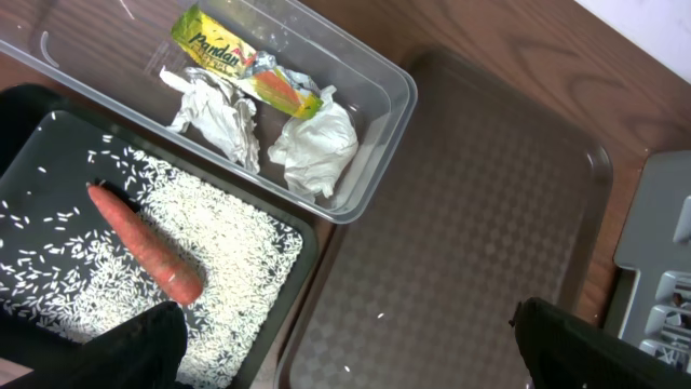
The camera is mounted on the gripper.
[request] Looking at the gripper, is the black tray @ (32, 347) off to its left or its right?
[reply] left
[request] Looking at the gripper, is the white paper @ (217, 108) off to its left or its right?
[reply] left
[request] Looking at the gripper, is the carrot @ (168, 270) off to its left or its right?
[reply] left
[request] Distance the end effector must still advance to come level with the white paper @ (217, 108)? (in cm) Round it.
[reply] approximately 23cm
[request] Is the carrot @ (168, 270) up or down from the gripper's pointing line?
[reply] down
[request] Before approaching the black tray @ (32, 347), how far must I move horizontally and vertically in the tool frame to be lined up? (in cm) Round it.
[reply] left by 25cm and down by 16cm
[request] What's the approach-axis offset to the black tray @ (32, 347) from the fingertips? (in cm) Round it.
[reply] approximately 12cm
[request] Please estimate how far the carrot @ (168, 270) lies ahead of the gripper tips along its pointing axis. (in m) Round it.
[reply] approximately 0.16m
